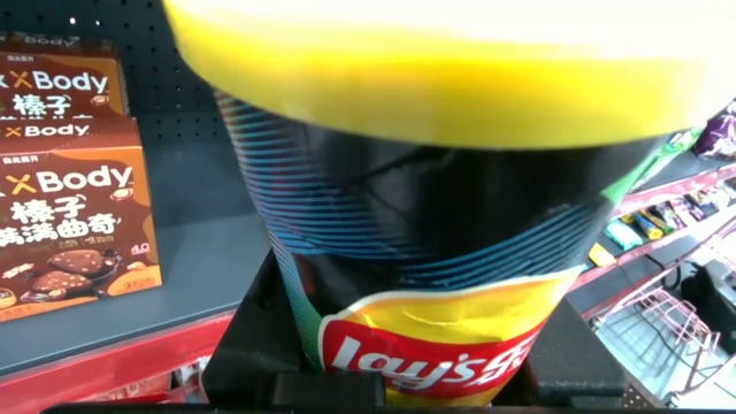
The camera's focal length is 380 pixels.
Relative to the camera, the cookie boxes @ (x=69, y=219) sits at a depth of 0.275 m.
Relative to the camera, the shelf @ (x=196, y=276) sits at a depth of 0.389 m.
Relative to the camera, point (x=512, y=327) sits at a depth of 0.061 m.
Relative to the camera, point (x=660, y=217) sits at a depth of 1.456 m.
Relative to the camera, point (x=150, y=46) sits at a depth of 0.433 m.
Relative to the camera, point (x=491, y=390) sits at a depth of 0.073 m.
